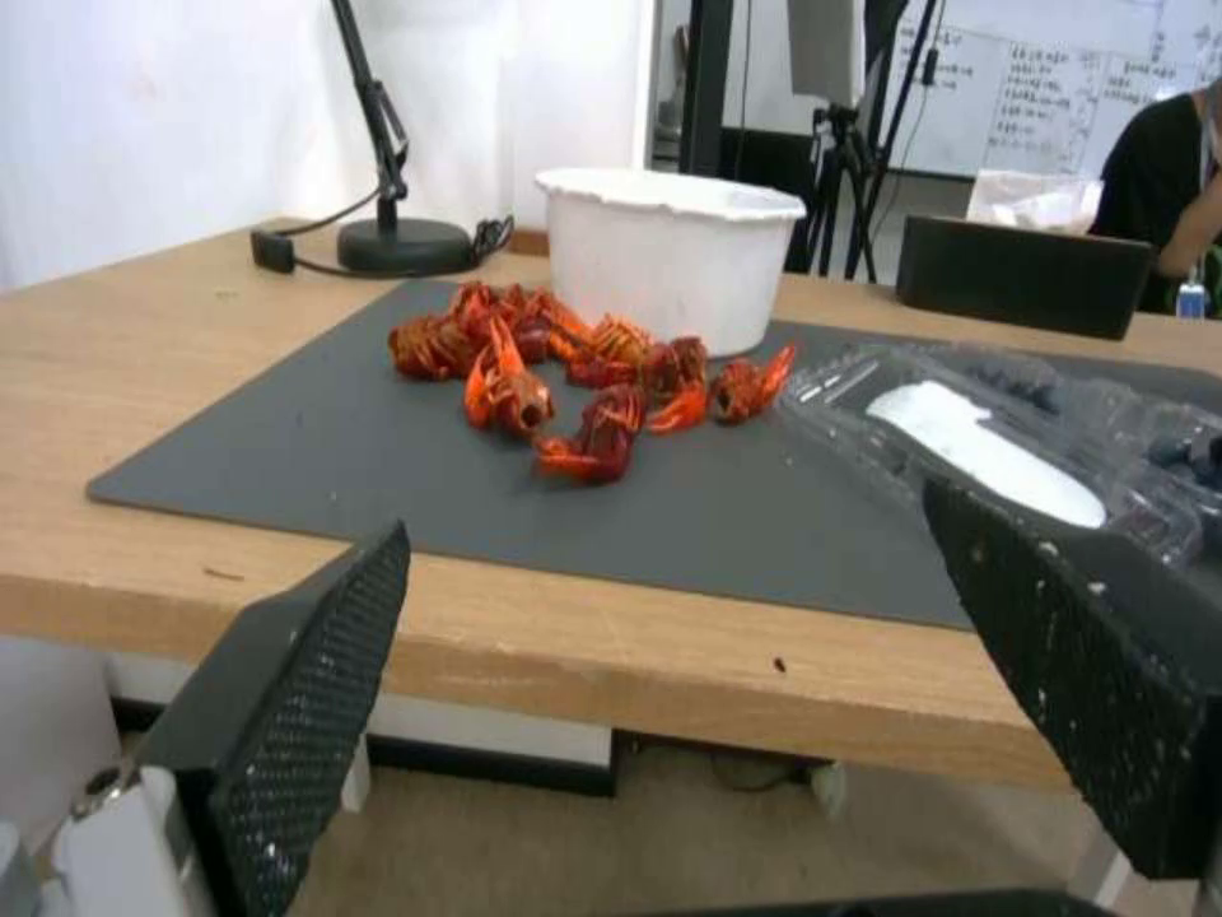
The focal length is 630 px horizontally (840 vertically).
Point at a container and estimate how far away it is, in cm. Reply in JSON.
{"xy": [672, 252], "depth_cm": 44.4}
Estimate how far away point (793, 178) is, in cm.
246.7
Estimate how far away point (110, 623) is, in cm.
23.5
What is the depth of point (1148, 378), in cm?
54.9
